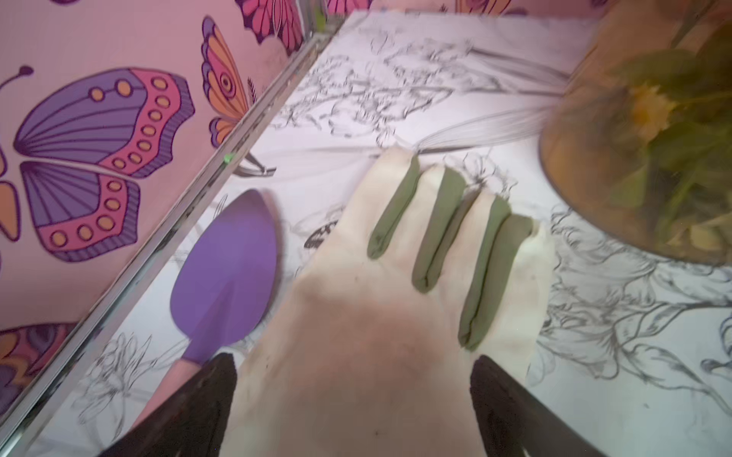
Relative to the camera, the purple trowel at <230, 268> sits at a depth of 17.3 centimeters.
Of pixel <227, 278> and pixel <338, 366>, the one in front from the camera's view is pixel <338, 366>.
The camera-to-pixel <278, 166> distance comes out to 23.3 centimeters.
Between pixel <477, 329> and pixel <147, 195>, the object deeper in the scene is pixel <147, 195>.
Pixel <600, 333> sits 13.8 centimeters from the camera.
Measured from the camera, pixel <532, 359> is 13.7 centimeters away.
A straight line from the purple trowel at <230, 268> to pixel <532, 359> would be 18.7 centimeters long.
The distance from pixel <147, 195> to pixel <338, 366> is 25.6 centimeters.
